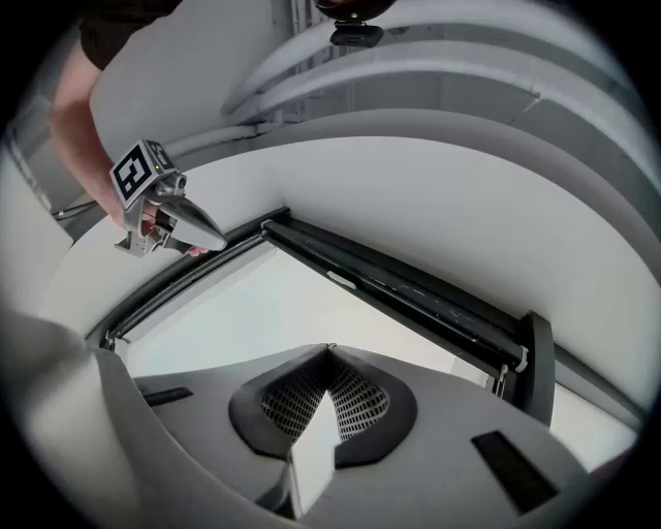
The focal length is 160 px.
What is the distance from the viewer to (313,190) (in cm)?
48.4

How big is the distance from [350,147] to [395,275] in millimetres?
325

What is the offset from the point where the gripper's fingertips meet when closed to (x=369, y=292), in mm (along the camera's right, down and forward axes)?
(94, 17, 237)

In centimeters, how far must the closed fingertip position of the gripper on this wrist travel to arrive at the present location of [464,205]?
33.1

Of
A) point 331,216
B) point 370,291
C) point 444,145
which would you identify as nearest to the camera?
point 444,145

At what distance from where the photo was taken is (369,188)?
1.170ft

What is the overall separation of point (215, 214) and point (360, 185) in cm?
51.3

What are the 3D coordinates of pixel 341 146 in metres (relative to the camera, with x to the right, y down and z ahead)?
(0.026, -0.287, 0.334)

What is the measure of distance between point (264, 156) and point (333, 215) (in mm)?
398

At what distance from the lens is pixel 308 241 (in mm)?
484

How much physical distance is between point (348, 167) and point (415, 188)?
17.4 cm

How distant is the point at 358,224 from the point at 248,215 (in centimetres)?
44.4

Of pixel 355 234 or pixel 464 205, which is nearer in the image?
pixel 464 205

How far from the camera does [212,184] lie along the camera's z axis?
44.3 centimetres

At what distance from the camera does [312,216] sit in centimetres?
55.9

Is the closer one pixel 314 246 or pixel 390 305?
pixel 390 305

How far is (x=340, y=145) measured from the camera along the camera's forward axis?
335 mm

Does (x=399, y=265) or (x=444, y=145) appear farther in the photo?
(x=399, y=265)

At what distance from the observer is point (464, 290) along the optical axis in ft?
1.007

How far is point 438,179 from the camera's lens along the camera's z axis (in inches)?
9.57

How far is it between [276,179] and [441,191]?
584 millimetres

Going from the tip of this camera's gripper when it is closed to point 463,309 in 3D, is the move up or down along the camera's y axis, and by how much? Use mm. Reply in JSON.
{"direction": "down", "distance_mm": 46}

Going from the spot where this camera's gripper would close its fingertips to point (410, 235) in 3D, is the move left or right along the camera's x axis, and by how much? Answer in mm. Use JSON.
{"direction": "right", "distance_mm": 199}

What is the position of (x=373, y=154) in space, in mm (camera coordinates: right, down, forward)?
(94, -238, 300)

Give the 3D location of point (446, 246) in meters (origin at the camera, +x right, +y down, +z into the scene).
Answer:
(0.256, -0.035, 0.299)

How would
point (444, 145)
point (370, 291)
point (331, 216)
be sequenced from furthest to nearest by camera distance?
point (331, 216), point (370, 291), point (444, 145)

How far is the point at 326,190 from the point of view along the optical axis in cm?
44.8
